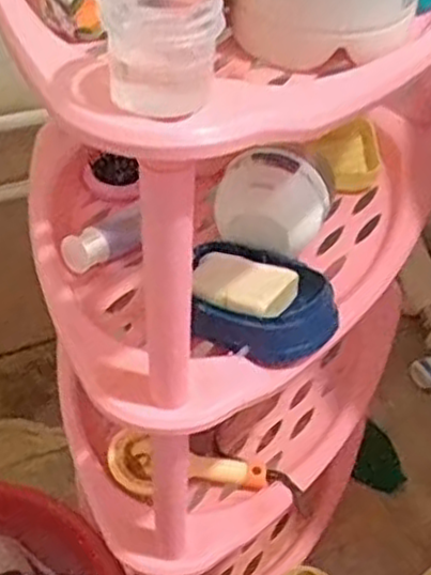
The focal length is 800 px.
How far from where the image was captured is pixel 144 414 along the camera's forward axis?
0.518 meters

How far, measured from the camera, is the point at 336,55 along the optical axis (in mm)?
484

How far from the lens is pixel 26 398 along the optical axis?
112.1 centimetres

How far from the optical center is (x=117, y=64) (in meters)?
0.376

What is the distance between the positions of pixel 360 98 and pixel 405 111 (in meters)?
0.317

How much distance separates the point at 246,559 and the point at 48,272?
50.0 cm

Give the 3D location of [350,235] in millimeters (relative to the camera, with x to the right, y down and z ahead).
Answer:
(117, -43, 710)

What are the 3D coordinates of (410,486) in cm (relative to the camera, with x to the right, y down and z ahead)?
(26.9, 27.6, 108.6)

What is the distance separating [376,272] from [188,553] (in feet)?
0.933

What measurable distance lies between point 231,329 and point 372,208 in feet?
0.767

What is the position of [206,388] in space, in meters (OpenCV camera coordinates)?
(-0.006, 0.069, 0.536)

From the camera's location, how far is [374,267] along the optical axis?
2.215ft

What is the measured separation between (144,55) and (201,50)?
0.090 feet

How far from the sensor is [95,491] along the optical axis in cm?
71.2

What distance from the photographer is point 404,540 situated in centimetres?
102.8

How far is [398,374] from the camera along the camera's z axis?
3.924ft

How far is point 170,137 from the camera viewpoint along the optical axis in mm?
390
